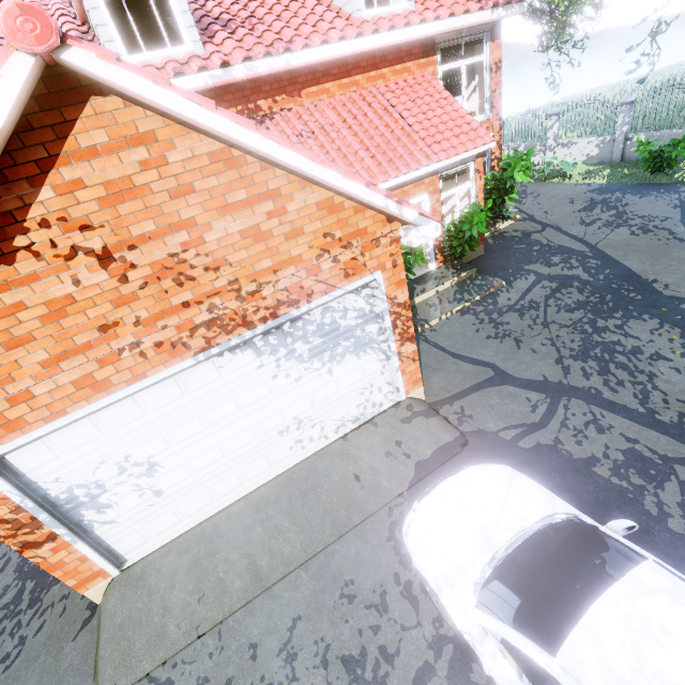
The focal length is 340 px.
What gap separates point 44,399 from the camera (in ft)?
11.9

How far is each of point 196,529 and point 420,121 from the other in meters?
10.8

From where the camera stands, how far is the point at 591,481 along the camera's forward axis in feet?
15.3

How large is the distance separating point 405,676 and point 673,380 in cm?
597

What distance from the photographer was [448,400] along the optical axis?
21.3ft

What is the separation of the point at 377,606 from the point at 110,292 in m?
4.64

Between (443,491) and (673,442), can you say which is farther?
(673,442)

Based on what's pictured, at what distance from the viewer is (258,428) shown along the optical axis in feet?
17.0

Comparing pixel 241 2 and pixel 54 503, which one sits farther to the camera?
pixel 241 2

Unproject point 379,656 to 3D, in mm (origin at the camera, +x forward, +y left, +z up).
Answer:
(3701, -399, -3395)

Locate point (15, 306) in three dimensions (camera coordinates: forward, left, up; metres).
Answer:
(3.21, 3.07, 0.34)

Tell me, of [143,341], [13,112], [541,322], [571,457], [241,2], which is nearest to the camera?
[13,112]

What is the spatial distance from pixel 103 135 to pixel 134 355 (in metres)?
2.17

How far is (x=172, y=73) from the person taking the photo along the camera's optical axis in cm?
711

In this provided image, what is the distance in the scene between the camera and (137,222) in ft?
11.2

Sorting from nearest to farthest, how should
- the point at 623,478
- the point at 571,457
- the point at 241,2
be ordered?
the point at 623,478, the point at 571,457, the point at 241,2

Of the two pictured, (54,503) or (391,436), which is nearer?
(54,503)

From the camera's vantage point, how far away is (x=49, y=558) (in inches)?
170

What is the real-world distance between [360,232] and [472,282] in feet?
20.4

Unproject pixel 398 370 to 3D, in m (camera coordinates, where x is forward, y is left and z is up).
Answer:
(5.95, -0.98, -0.49)

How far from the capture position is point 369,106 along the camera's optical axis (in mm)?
9477

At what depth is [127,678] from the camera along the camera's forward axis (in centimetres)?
407

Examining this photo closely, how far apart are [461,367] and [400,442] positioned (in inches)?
93.9
